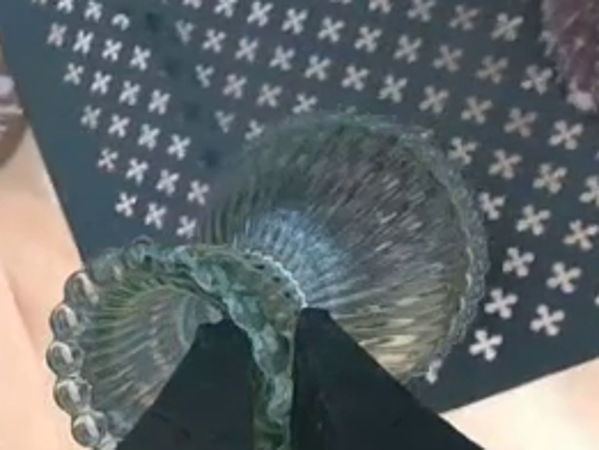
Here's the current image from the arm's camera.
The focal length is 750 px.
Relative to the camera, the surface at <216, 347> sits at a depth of 9.2 cm.
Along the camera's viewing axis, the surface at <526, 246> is 20.1 cm out.
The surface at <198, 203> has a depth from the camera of 22.7 cm.
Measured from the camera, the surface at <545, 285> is 20.0 cm away.
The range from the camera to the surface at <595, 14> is 17.5 cm.
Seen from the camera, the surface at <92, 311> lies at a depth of 10.3 cm.
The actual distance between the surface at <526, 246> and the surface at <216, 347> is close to 12.9 cm.
